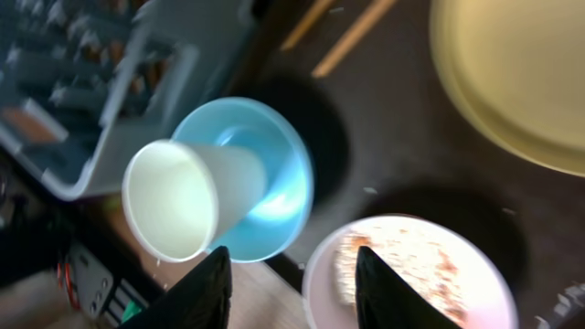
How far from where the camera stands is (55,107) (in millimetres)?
271

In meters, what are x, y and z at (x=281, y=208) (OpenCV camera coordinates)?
(-0.007, 0.038, 0.248)

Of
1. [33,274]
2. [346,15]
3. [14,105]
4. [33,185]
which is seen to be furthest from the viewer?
[33,185]

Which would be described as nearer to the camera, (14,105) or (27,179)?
(14,105)

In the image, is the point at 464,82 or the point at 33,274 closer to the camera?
the point at 464,82

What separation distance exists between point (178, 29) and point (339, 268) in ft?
0.656

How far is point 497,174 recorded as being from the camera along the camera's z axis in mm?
196

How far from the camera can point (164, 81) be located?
0.659 feet

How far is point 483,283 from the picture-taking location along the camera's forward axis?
19.1cm

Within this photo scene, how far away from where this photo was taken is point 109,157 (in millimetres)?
196

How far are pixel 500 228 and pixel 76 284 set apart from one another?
41.3 centimetres

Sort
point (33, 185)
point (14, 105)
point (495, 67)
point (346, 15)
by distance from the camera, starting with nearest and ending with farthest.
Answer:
point (495, 67) → point (346, 15) → point (14, 105) → point (33, 185)

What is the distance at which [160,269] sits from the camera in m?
0.316

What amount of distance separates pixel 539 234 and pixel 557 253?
1.5cm

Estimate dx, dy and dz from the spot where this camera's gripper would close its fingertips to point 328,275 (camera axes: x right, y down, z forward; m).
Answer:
(0.030, 0.050, 0.130)

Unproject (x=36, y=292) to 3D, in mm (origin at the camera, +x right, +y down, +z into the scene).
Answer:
(-277, 142, 321)

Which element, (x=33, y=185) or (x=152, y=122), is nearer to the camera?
(x=152, y=122)

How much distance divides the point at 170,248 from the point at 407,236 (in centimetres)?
16.2

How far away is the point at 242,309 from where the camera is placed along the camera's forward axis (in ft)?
0.929

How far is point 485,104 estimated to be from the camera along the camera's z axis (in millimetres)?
192

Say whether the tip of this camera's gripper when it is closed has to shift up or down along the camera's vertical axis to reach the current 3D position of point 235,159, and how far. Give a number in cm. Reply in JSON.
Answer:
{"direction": "up", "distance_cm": 3.8}

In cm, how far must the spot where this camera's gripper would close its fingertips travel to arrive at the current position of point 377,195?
14.7

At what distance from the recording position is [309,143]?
0.785 feet

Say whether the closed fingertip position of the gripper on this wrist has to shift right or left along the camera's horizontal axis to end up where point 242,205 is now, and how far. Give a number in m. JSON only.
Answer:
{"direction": "left", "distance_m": 0.033}

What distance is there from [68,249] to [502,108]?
43.5 centimetres

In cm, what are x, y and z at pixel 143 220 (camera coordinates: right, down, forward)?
(-9.9, 3.9, 19.8)

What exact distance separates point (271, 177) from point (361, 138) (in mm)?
81
